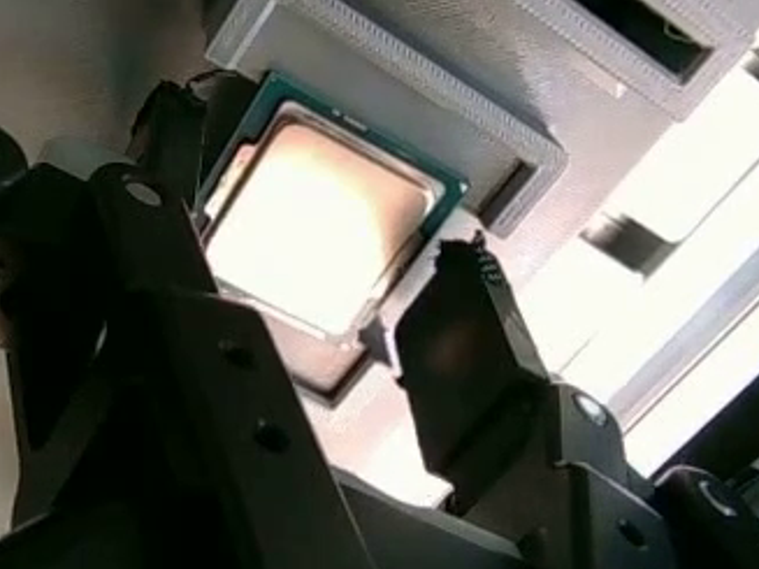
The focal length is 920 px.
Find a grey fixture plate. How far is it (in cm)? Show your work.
Position in the image: (284, 24)
Opposite edges: (226, 0), (546, 189)
Size in pixels = √((546 - 226)² + (189 - 0)²) = 372 px
Real size ≈ 5.9 cm
Depth = focal length × real size / size in pixels = 920 × 5.9 / 372 = 14.6 cm
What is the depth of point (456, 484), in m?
0.125
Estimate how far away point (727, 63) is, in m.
0.124
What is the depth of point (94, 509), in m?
0.077
